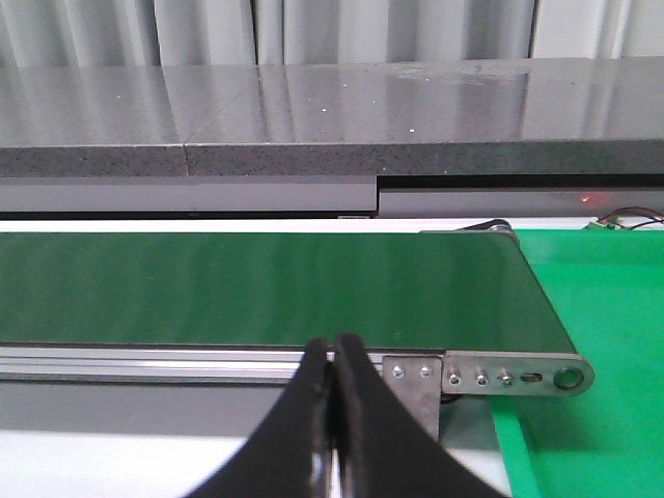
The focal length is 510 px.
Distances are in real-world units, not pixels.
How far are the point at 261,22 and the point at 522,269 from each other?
872 millimetres

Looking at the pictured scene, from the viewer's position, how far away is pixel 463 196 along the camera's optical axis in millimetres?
604

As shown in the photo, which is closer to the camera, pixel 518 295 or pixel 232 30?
pixel 518 295

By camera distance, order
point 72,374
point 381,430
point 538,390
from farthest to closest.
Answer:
1. point 72,374
2. point 538,390
3. point 381,430

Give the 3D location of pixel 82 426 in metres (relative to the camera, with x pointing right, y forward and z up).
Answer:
(-0.161, 0.338, -0.124)

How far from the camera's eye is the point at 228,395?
361 millimetres

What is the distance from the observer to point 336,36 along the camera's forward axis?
3.598ft

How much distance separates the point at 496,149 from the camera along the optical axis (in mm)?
555

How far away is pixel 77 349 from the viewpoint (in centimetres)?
30.3

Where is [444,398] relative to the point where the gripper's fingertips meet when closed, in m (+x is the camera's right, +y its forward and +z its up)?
(0.066, 0.191, -0.065)

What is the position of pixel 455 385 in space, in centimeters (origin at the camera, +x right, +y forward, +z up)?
(7.1, 28.6, -8.3)

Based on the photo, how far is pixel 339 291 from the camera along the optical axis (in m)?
0.35

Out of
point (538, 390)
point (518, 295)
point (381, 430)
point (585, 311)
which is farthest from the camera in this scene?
point (585, 311)

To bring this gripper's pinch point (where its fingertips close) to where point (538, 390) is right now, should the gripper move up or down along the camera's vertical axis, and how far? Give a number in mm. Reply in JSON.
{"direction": "down", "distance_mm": 53}

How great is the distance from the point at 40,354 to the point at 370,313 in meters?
0.20

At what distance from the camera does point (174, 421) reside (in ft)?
1.12

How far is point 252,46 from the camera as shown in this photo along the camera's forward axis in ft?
3.56

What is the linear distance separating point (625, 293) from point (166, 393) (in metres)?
0.39

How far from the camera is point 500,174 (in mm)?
569

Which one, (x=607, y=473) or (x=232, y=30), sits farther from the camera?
(x=232, y=30)

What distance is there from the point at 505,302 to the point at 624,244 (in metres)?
0.23

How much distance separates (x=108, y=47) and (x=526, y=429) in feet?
3.70

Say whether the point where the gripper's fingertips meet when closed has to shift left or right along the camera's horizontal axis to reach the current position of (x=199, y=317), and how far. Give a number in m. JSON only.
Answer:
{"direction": "left", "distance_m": 0.085}

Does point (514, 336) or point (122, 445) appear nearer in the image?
point (514, 336)

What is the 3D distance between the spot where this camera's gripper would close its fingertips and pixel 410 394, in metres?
0.20

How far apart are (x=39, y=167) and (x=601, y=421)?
0.60 meters

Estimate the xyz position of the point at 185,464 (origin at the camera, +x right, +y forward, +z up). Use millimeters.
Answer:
(-86, 310, -137)
